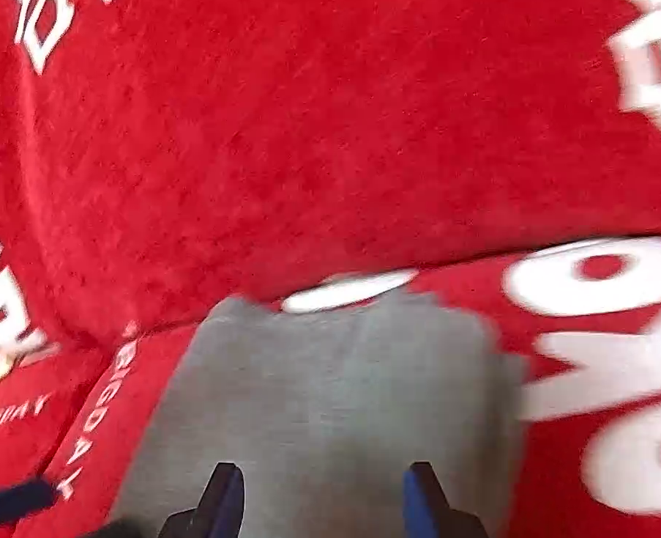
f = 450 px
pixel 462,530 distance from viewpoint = 8.1 centimeters
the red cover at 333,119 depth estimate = 26.1 centimeters
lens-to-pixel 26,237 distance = 46.0 centimeters
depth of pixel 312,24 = 23.8 centimeters
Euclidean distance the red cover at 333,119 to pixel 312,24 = 6.1 centimeters
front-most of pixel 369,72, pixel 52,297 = pixel 369,72
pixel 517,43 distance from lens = 20.8 centimeters
